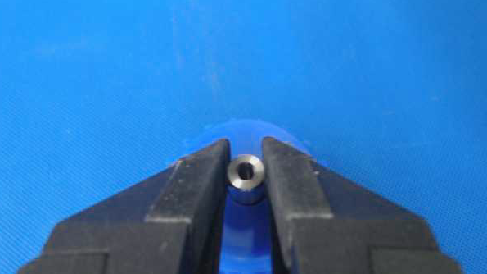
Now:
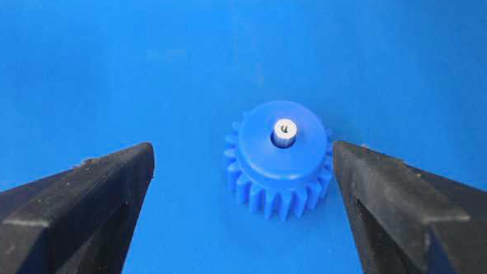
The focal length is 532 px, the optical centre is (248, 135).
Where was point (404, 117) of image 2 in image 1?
[430, 126]
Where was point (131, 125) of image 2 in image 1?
[14, 162]
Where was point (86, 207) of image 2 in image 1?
on the gripper
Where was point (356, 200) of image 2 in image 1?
on the gripper
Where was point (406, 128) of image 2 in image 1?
[434, 142]
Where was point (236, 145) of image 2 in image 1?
hidden
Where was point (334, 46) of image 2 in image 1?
[320, 23]
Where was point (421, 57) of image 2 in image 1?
[446, 33]
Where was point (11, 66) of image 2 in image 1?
out of view
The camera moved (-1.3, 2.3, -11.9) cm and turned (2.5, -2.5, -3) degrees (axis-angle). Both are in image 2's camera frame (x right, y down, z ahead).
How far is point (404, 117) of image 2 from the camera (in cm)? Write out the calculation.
In image 1: (430, 126)
Lens distortion: small
Corrected for the turn = (430, 126) rotated by (-2.5, 2.5, 3) degrees = (456, 160)
Shift in x = 456 − 404 = 52 px
Pixels from centre = 456 − 248 = 208 px
Depth = (focal length × move right − pixels from centre × move ahead) ÷ shift = (532 × (-1.3) − 208 × (-11.9)) ÷ 52 = (-691.6 − (-2475.2)) ÷ 52 = 1783.6 ÷ 52 = 34.3 cm
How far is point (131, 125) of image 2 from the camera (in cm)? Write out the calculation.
In image 1: (14, 162)
Lens distortion: small
Corrected for the turn = (14, 162) rotated by (-2.5, 2.5, 3) degrees = (39, 173)
Shift in x = 39 − 131 = -92 px
Pixels from centre = 39 − 248 = -209 px
Depth = (focal length × move right − pixels from centre × move ahead) ÷ shift = (532 × (-1.3) − (-209) × (-11.9)) ÷ (-92) = (-691.6 − 2487.1) ÷ (-92) = -3178.7 ÷ (-92) = 34.6 cm
